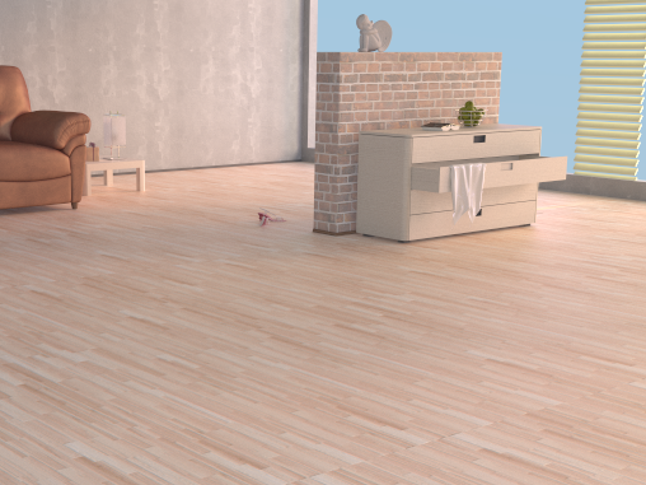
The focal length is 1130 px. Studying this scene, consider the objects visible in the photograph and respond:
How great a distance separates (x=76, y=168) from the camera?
7.63m

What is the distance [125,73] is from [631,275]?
5.50m

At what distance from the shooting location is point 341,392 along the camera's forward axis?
11.8 feet

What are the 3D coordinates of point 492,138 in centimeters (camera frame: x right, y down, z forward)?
(99, -61, 682)

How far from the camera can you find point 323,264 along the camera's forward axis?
19.0ft

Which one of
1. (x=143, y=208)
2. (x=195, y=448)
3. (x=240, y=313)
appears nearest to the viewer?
(x=195, y=448)

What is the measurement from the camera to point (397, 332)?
14.4 ft

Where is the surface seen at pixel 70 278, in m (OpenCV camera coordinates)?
(-1.21, 0.17, 5.33)

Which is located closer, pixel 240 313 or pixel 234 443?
pixel 234 443

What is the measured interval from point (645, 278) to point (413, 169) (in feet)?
4.72

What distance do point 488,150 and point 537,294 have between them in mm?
1834

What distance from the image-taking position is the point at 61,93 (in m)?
9.41

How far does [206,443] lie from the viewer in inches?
121

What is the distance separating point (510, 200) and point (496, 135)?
0.43 meters

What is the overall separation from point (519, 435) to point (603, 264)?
2880mm

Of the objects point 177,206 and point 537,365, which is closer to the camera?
point 537,365

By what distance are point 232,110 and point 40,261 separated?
16.7 ft

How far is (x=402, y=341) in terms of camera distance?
14.0 ft

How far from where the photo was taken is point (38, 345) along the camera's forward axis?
13.4 ft

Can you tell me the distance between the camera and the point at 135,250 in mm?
6125

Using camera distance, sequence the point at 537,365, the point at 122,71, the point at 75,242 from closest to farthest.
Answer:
1. the point at 537,365
2. the point at 75,242
3. the point at 122,71

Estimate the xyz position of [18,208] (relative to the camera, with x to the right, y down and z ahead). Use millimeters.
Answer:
(-2112, -241, 7712)

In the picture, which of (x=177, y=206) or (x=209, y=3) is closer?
(x=177, y=206)
